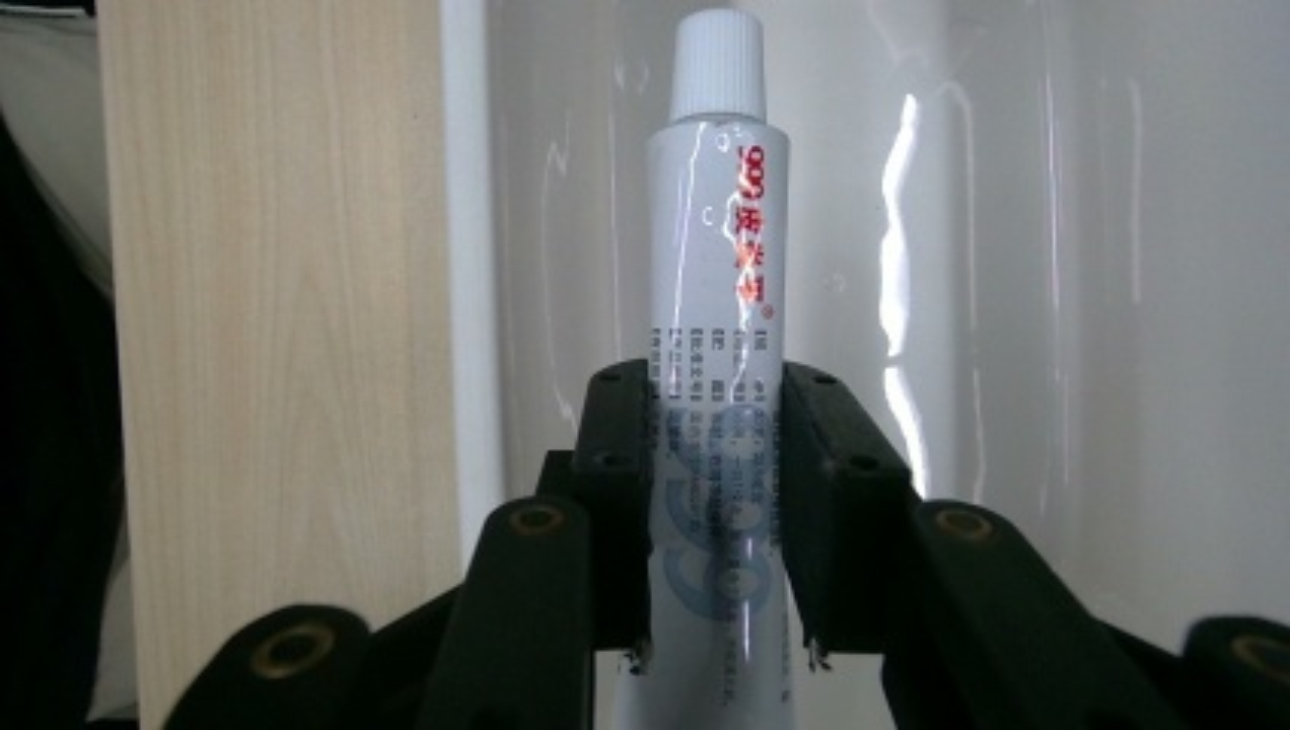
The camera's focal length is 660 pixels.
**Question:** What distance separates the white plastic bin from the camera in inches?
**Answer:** 9.0in

